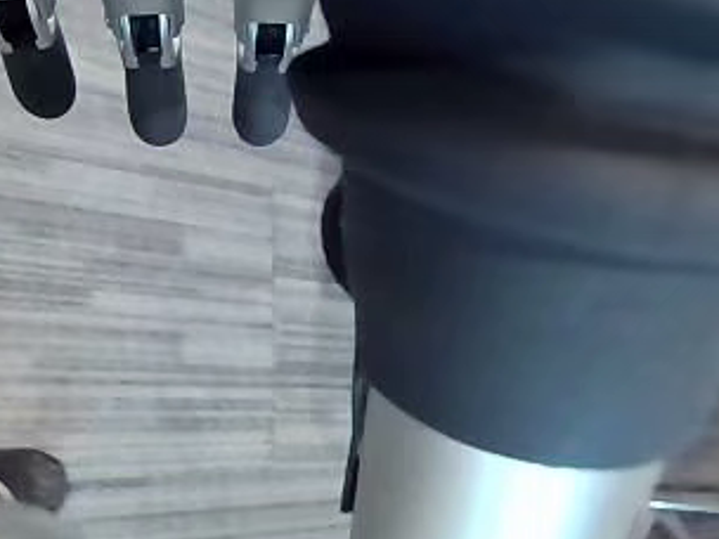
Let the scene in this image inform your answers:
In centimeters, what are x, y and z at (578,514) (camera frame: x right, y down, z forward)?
(2.1, 2.4, 7.6)

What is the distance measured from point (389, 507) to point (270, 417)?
59.1 centimetres

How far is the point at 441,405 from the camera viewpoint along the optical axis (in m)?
0.073

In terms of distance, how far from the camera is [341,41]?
0.064 metres

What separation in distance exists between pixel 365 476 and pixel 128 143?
0.554 metres

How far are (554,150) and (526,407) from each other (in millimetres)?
26

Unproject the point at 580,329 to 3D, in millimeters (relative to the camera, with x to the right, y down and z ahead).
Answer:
(19, 5, 65)

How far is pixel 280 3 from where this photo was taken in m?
0.138

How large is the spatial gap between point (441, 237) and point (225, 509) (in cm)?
60.8

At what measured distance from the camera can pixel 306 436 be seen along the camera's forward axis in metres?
0.680

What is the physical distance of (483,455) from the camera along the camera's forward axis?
0.240ft

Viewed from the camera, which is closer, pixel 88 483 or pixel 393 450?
pixel 393 450

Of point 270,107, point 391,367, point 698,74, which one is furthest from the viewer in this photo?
point 270,107

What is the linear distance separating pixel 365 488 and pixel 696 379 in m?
0.038

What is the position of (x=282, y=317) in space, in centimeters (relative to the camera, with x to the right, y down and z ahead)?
(-7.4, 4.5, 67.4)

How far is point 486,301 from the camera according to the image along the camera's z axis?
65 millimetres

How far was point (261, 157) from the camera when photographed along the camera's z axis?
2.207ft

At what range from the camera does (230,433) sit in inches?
24.73

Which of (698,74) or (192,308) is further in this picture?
(192,308)

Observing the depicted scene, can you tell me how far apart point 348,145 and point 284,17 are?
0.291 feet

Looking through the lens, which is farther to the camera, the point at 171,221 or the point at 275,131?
the point at 171,221

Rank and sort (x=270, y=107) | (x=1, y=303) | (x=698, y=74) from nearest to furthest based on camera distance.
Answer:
(x=698, y=74)
(x=270, y=107)
(x=1, y=303)

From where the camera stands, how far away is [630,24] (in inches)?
1.97
